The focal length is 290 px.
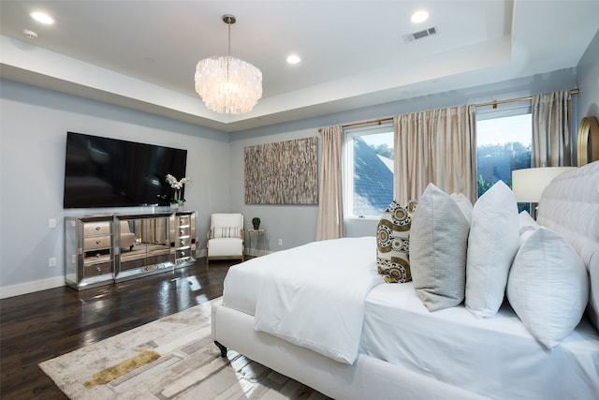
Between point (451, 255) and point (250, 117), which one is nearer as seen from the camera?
point (451, 255)

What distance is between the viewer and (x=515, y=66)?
3.23 metres

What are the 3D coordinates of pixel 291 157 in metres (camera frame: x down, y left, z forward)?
(-0.78, 0.15, 5.42)

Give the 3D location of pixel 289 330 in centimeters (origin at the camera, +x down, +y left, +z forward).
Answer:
(72, 5, 161)

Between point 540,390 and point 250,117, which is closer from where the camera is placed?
point 540,390

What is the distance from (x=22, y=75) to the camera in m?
3.46

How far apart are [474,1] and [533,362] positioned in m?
2.91

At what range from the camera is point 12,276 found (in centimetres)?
361

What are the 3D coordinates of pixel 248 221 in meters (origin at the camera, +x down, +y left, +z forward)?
(0.45, 1.07, 6.10)

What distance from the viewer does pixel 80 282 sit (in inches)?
149

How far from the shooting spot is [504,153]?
3.73 metres

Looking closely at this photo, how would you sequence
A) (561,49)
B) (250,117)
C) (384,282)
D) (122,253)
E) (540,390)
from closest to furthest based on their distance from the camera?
(540,390) < (384,282) < (561,49) < (122,253) < (250,117)

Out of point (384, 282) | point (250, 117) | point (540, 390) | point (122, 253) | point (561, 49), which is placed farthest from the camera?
point (250, 117)

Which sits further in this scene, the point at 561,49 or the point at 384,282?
the point at 561,49

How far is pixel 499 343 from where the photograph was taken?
1134mm

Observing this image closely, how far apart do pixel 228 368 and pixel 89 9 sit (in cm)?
336

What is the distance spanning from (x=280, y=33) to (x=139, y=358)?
3248mm

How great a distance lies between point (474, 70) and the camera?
3367 mm

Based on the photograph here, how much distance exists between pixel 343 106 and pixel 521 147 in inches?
96.1

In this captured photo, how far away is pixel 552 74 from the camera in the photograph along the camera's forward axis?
11.0 feet

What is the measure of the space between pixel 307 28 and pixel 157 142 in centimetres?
343

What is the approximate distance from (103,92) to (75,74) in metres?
0.37

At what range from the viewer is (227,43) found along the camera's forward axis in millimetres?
3352
